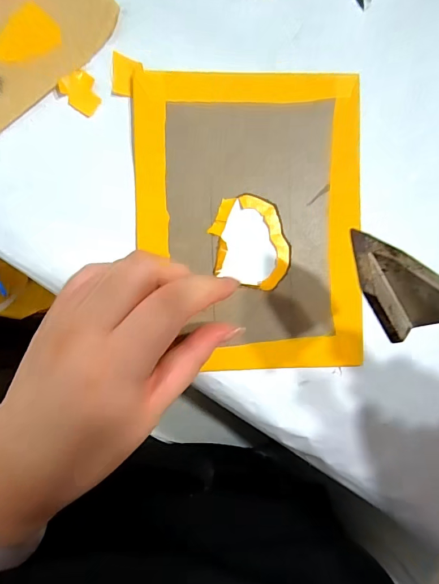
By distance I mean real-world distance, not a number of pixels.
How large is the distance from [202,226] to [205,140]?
5.6cm

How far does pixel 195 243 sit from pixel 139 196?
0.156 feet

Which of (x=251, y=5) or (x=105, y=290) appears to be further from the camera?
(x=251, y=5)

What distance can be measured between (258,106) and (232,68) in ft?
0.10

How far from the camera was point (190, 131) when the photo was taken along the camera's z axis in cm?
25.3

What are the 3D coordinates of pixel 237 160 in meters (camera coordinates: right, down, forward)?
(0.012, -0.087, 0.257)

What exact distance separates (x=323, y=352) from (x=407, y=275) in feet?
0.32

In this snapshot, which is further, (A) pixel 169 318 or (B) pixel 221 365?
(B) pixel 221 365

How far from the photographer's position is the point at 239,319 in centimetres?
26.1

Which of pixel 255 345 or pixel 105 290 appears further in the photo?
pixel 255 345

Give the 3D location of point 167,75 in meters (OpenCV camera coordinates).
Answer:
(-0.033, -0.139, 0.249)

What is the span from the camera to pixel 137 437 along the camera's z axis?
0.678ft

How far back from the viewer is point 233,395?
0.26m

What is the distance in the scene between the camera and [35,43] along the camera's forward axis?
251 millimetres

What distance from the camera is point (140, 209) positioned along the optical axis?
0.25 m

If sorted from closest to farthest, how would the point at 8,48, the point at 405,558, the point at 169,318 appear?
the point at 169,318 → the point at 8,48 → the point at 405,558

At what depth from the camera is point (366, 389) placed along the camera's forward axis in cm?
26.8

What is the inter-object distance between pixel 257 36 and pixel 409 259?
18.0 cm

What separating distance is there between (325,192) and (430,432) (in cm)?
18.2

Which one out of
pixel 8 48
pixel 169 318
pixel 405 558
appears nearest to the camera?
pixel 169 318

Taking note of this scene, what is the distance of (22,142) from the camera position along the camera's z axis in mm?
249

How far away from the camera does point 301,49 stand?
10.10 inches

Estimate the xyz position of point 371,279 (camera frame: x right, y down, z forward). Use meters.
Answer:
(0.072, -0.006, 0.183)
